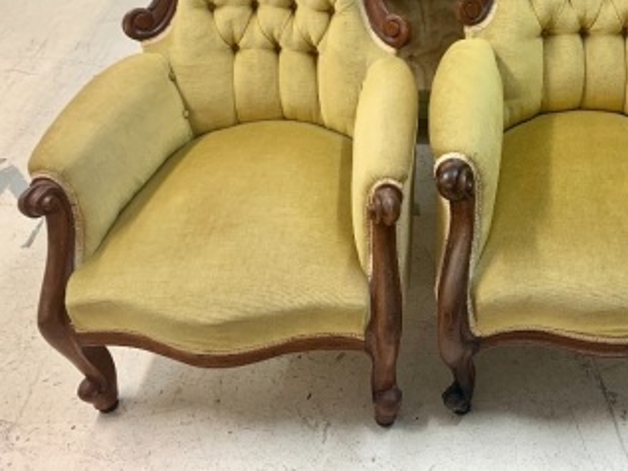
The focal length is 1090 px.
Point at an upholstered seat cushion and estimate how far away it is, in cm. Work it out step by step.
Pixel: (234, 244)
Opposite edges: (72, 311), (349, 196)
Span in the image = √((349 − 72)² + (311 − 196)²) = 300 px
Physical span ≈ 51.1 cm
Depth = focal length × physical span / span in the image = 1090 × 51.1 / 300 = 185.7 cm
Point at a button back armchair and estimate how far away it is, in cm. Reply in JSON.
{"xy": [603, 82], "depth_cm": 216.1}
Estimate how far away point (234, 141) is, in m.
2.091
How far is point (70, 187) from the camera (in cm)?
181.4
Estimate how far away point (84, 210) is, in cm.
183.5
